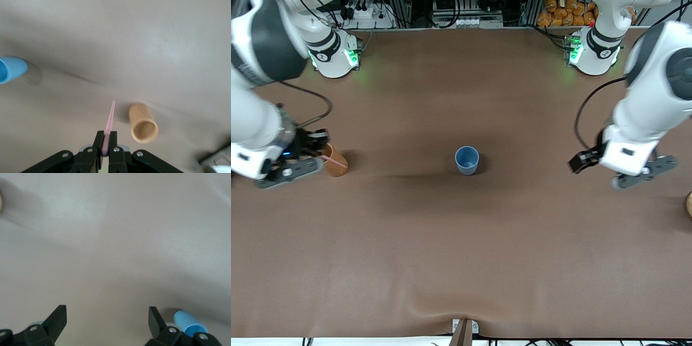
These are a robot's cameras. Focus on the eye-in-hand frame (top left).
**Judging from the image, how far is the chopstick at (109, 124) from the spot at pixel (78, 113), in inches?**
16.1 inches

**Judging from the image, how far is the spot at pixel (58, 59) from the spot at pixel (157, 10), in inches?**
14.4 inches

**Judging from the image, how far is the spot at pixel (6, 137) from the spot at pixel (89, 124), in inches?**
14.9 inches

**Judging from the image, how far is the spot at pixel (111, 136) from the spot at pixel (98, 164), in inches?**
1.1 inches

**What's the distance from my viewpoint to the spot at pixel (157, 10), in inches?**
16.9 inches

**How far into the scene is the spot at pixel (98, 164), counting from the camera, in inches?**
4.9 inches

